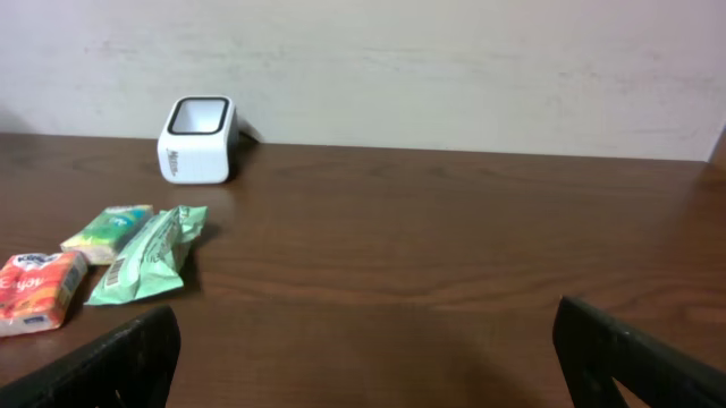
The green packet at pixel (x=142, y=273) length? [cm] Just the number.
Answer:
10.4
